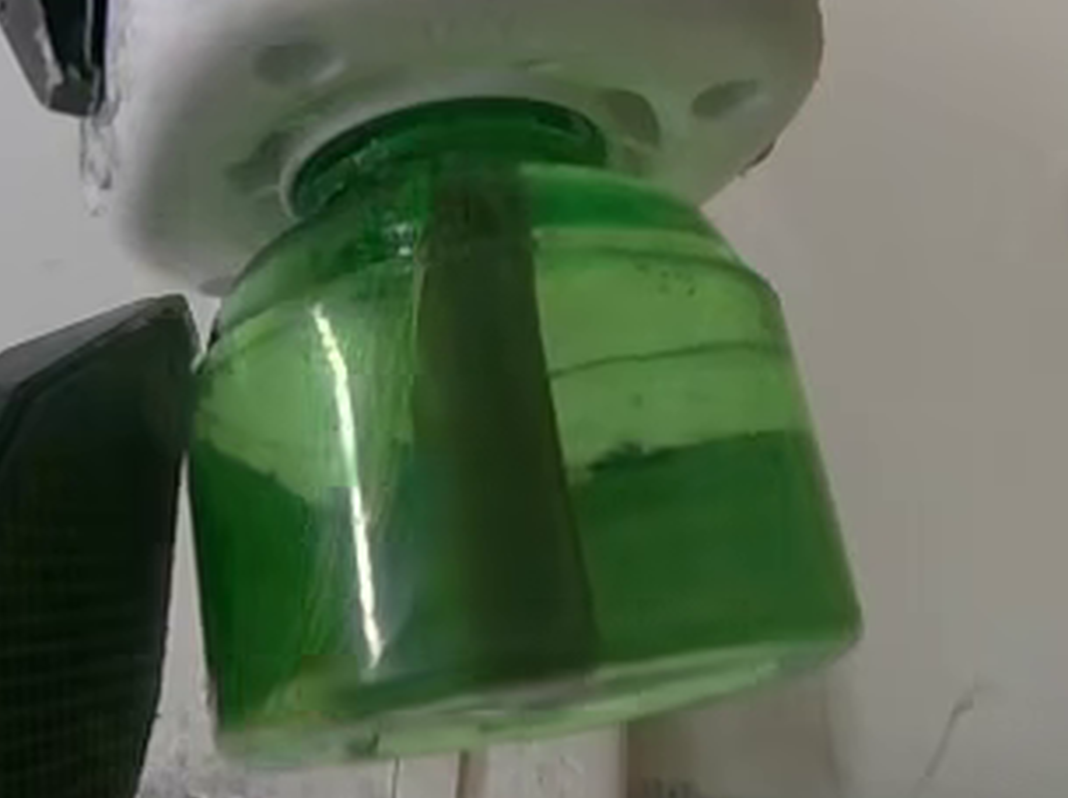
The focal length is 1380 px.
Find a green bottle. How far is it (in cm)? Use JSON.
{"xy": [397, 589], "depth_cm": 8.1}
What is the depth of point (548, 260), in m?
0.083
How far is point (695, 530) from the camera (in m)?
0.082
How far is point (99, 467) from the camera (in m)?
0.082
